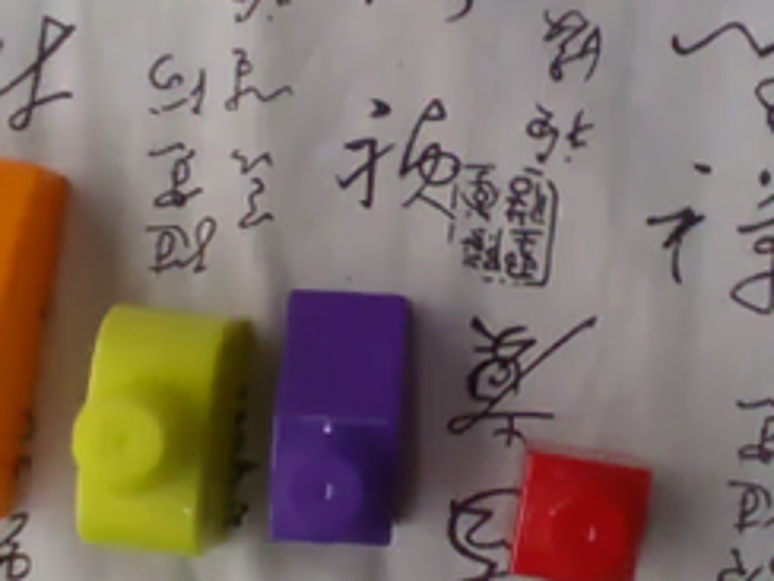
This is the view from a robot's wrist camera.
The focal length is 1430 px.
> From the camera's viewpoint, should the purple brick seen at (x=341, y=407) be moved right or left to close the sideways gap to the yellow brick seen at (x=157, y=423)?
left
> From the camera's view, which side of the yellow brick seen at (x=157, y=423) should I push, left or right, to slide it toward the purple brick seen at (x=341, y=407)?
left
